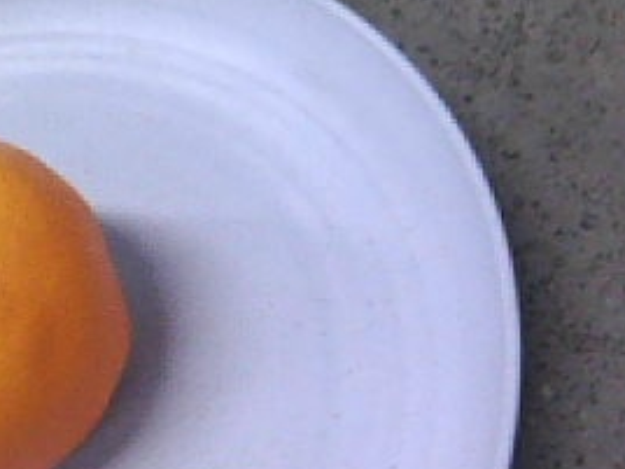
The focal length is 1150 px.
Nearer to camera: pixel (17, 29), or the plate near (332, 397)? the plate near (332, 397)
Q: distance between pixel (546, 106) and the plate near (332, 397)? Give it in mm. approximately 90 millimeters
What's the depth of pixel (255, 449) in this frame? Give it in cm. approximately 22.8 centimeters
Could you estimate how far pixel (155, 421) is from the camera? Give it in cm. approximately 23.6 centimeters
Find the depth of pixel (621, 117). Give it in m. approximately 0.264 meters
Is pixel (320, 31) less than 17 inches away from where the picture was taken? yes
